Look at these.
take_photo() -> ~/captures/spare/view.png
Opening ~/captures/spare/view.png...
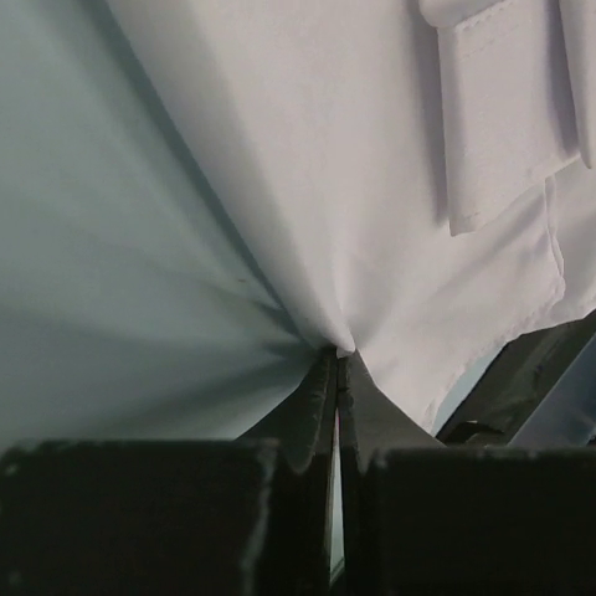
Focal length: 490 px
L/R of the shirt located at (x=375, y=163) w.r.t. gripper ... Right
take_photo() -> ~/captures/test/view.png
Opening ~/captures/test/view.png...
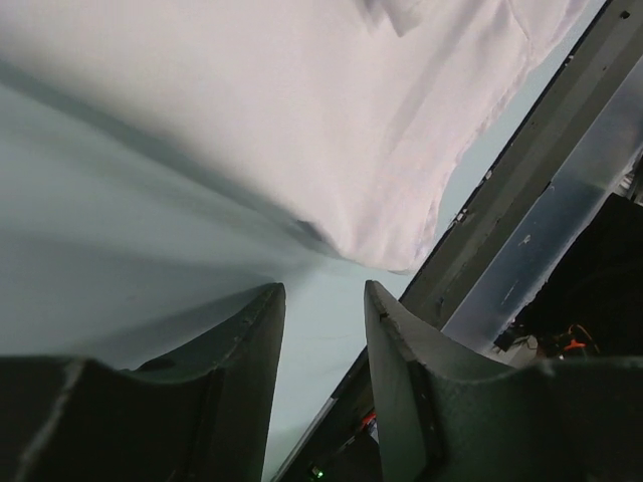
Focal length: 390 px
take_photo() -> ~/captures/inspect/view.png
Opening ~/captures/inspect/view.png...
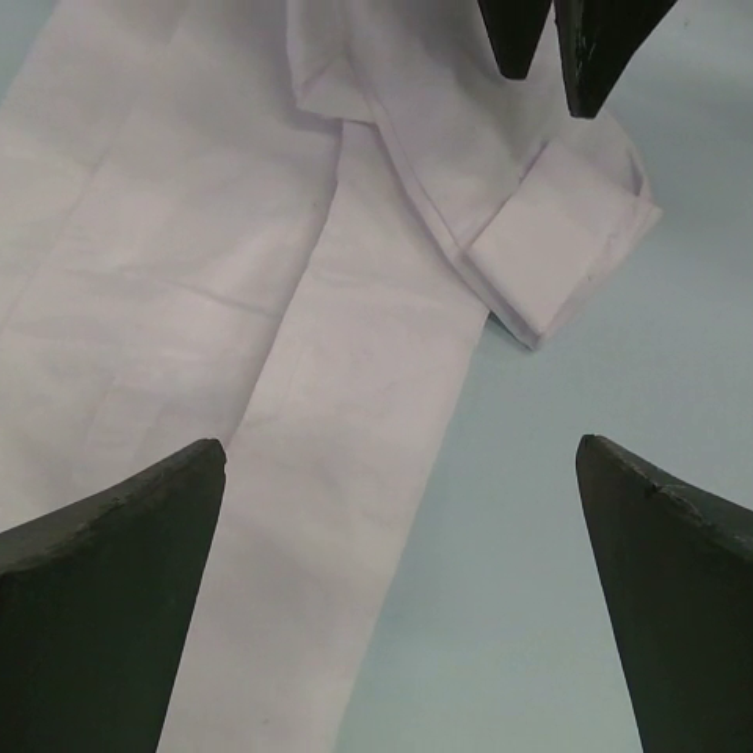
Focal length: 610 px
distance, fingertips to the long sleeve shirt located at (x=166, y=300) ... 18.8 cm
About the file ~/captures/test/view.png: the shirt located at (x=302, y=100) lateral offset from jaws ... Left by 0.4 cm
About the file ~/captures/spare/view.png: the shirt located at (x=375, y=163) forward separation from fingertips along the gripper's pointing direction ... 1.9 cm
